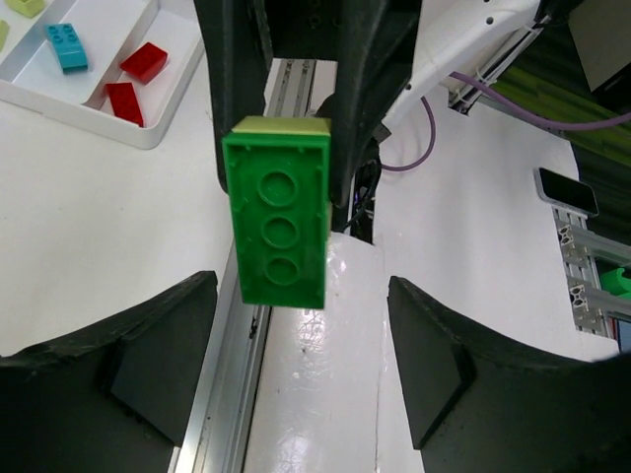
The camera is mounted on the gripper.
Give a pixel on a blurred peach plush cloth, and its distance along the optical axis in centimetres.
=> This photo doesn't show any blurred peach plush cloth.
Find out if the surface at (152,450) is farther than 7 cm from the camera
=> Yes.
Where in the image do you see the white tray, and how far from the camera (in centimetres)?
=> (176,94), 52.8 cm
Is there a cyan brick in view?
=> Yes.
